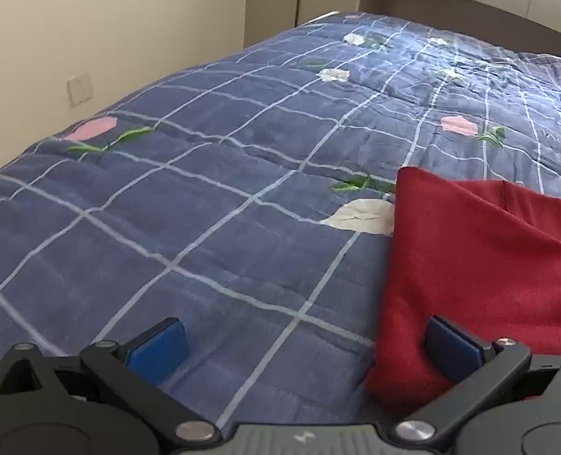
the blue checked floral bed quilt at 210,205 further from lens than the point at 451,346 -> yep
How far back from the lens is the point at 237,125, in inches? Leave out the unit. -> 11.9
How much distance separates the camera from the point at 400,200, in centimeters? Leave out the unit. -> 20.8
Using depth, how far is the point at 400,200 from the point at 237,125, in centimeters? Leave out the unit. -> 15.6
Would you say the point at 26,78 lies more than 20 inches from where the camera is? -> yep
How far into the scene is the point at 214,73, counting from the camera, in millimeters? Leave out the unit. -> 407
